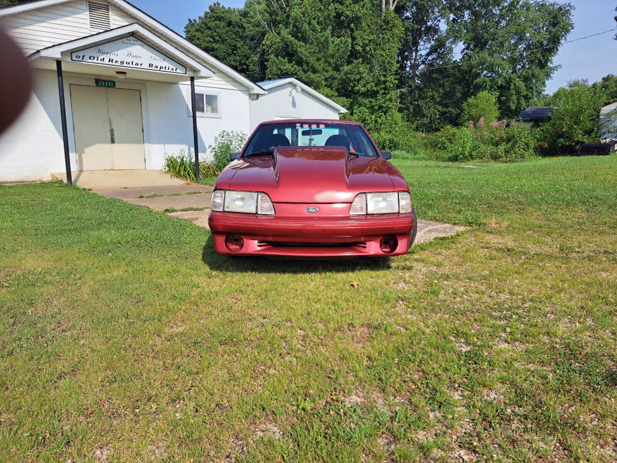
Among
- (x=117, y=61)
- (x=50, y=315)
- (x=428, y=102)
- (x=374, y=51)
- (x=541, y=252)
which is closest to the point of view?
(x=50, y=315)

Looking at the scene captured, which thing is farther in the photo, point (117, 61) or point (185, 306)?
point (117, 61)

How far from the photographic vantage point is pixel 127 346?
2.71m

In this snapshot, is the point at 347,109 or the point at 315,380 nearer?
the point at 315,380

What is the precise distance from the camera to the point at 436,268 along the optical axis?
4234 mm

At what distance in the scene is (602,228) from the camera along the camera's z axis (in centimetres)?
561

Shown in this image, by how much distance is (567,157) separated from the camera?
21281mm

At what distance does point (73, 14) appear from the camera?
39.8 ft

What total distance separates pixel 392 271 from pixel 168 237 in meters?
2.90

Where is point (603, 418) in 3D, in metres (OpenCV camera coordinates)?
(1.41, 0.89, 2.07)

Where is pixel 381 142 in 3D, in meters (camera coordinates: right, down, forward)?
(5.56, -6.71, 32.81)

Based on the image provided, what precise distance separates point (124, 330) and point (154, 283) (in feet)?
2.90

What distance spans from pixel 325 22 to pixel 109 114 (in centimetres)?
2689

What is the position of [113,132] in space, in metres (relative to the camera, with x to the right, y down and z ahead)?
(-5.94, -3.02, 13.17)

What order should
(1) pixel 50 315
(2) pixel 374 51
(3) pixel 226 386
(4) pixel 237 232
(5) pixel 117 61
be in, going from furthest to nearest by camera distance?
1. (2) pixel 374 51
2. (5) pixel 117 61
3. (4) pixel 237 232
4. (1) pixel 50 315
5. (3) pixel 226 386

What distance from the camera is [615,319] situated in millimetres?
3053

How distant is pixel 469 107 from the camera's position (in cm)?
4153

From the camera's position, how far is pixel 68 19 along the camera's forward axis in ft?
39.5

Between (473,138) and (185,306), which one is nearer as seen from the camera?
(185,306)

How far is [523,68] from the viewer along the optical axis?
4456 cm

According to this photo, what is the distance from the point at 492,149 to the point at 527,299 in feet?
68.8

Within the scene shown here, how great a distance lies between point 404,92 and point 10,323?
49.7 metres

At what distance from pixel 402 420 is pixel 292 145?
3794 millimetres
